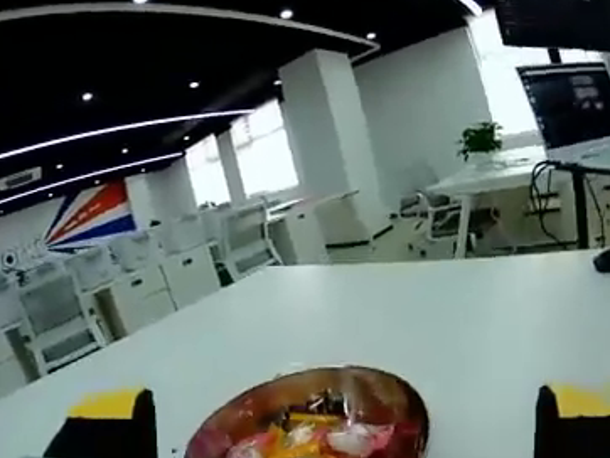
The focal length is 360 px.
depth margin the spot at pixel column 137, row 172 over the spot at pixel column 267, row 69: 1.24 m
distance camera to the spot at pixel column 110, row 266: 2.01 m
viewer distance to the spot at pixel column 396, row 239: 4.11 m
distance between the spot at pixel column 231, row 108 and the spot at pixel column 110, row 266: 4.52 m
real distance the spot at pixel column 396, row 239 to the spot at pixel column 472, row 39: 2.94 m
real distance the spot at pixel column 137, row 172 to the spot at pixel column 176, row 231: 4.45 m
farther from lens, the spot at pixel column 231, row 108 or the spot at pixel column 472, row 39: The spot at pixel column 231, row 108
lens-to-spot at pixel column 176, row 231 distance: 2.44 m
